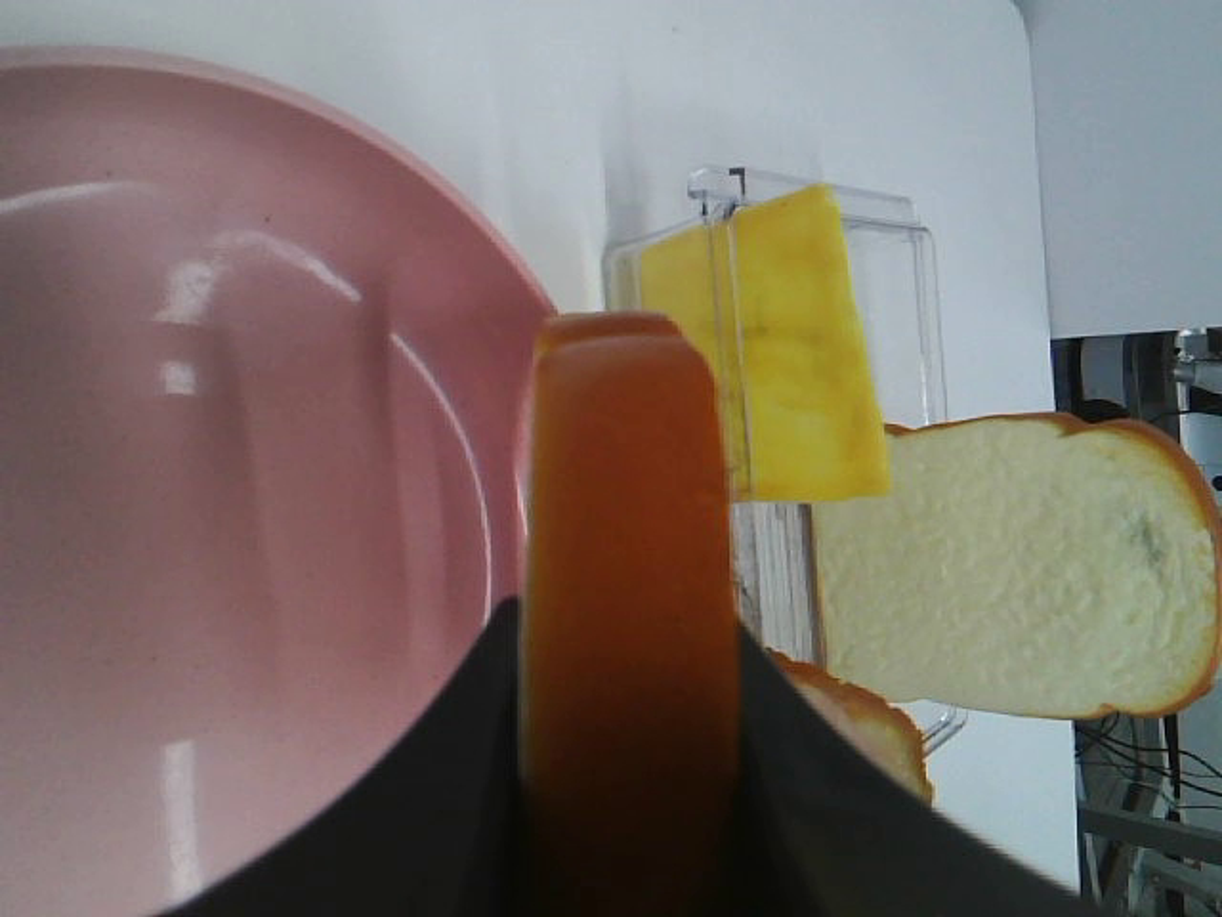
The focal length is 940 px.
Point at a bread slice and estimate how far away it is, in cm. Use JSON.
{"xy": [1033, 572], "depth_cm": 31.6}
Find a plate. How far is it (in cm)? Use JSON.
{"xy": [270, 333], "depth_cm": 20.6}
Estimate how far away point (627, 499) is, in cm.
8.1
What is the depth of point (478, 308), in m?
0.23
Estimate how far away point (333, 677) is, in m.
0.21
